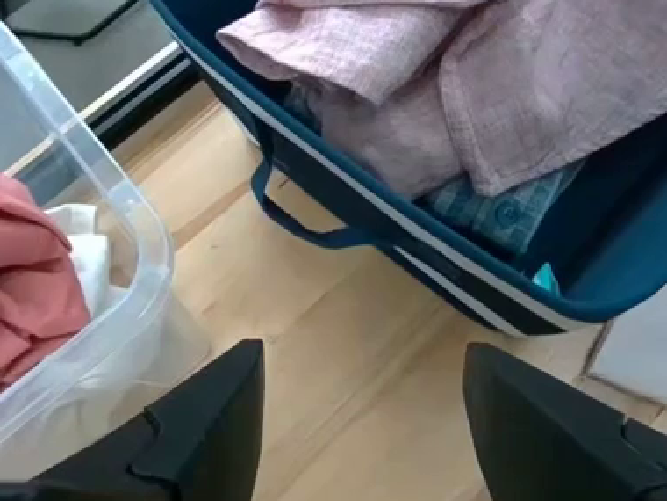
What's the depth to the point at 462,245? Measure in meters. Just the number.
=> 0.223
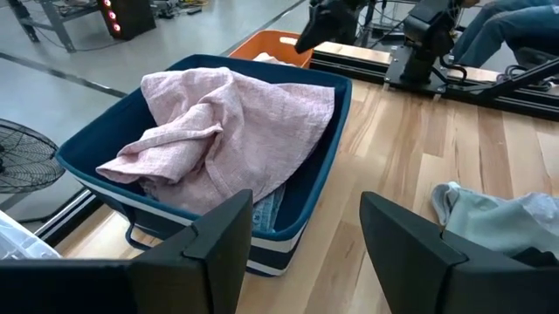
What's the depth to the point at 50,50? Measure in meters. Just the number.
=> 2.791
